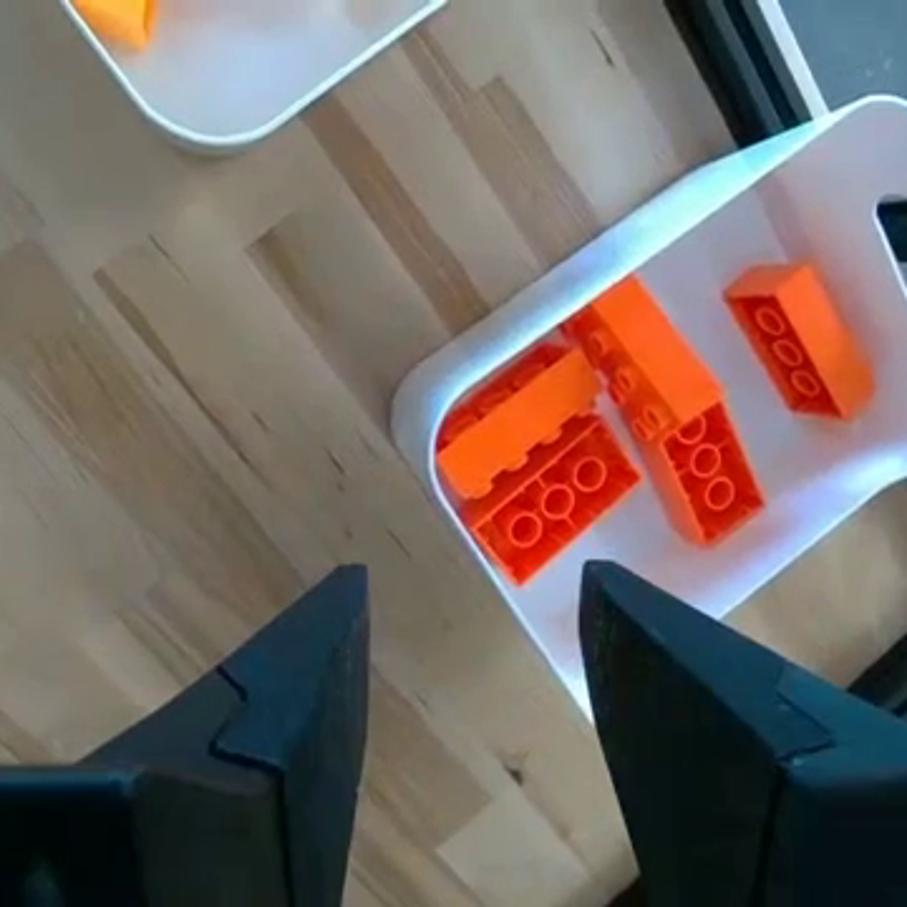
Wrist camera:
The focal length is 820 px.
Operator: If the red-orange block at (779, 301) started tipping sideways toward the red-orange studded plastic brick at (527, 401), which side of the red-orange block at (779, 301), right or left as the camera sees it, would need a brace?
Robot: left
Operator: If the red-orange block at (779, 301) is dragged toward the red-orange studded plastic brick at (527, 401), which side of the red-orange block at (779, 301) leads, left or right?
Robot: left
